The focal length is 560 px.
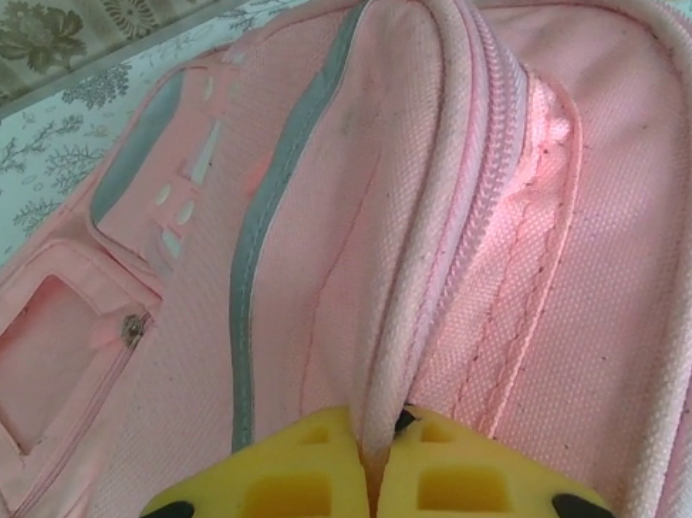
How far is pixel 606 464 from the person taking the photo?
88 millimetres

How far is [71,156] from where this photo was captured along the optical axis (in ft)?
1.40

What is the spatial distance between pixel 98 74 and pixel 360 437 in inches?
18.08

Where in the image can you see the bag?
[330, 249]

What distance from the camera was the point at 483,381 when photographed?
9.7 cm

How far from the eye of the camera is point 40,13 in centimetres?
42.4

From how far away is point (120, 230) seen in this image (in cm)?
31.4

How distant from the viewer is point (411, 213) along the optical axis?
0.09m

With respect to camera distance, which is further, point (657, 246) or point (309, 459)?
point (657, 246)

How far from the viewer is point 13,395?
0.984 feet

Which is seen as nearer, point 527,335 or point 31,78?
point 527,335

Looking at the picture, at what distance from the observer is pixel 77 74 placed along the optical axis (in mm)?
472

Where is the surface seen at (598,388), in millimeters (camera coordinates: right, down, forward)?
(43, 22, 93)

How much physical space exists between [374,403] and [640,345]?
47 millimetres

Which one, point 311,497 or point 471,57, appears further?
point 471,57

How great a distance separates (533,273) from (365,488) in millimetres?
52

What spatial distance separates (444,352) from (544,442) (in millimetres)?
23

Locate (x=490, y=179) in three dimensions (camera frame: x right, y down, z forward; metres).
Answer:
(0.025, -0.014, 0.093)
